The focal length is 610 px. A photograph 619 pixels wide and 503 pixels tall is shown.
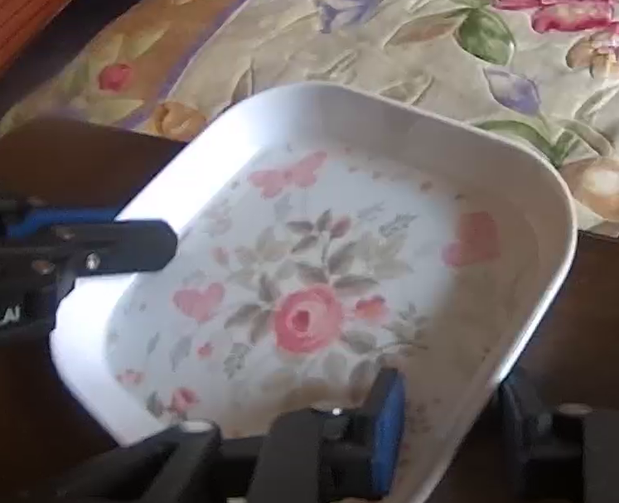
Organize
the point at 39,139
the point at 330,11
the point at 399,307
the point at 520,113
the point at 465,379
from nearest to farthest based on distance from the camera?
the point at 465,379, the point at 399,307, the point at 39,139, the point at 520,113, the point at 330,11

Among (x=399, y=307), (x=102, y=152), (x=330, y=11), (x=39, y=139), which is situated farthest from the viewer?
(x=330, y=11)

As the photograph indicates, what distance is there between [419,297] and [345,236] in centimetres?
3.3

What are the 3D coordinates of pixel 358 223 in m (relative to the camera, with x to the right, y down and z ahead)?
(0.015, -0.009, 0.194)

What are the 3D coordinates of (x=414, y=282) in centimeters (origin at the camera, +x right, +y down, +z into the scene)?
(3.0, 0.9, 17.6)

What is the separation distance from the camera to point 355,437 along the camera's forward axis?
0.101m

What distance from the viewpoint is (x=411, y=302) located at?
172 millimetres

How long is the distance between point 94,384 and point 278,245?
0.077 m

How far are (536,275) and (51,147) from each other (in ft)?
0.860

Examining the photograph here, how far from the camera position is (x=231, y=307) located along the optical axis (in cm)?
19.0

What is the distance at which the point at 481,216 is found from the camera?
18.2cm

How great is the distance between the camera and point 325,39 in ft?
2.495

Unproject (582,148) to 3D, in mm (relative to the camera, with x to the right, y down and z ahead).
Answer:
(270, -104, 566)

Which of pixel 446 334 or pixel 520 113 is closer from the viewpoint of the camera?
pixel 446 334

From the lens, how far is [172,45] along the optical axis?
78.2 cm

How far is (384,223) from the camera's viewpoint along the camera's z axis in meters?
0.191

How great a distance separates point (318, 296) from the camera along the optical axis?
183 millimetres

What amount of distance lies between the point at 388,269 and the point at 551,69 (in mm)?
563

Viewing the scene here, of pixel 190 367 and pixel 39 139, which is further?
pixel 39 139

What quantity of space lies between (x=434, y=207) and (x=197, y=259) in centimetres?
8.0

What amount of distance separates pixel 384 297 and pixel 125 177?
15.4 centimetres

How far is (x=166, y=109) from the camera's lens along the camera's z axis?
73.2 centimetres

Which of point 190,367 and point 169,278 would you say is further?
point 169,278
